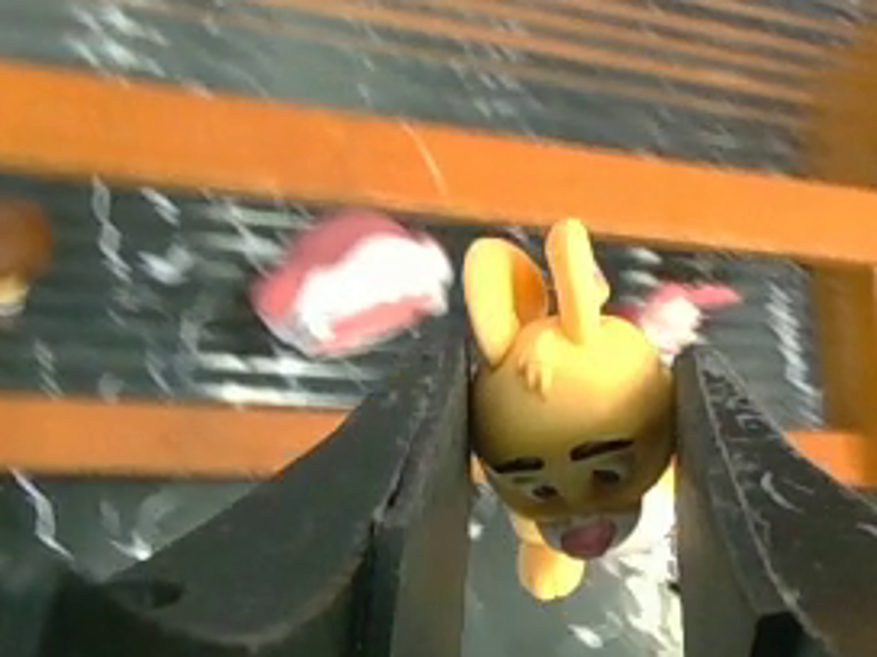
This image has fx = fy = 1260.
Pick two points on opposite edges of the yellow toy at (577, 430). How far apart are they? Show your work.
Actual size ≈ 3.8 cm
Opposite edges: (507, 244), (620, 542)
Size in pixels = √((620 − 507)² + (542 − 244)²) = 319 px
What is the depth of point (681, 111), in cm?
51.7
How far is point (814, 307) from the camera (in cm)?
52.3
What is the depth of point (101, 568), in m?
0.369
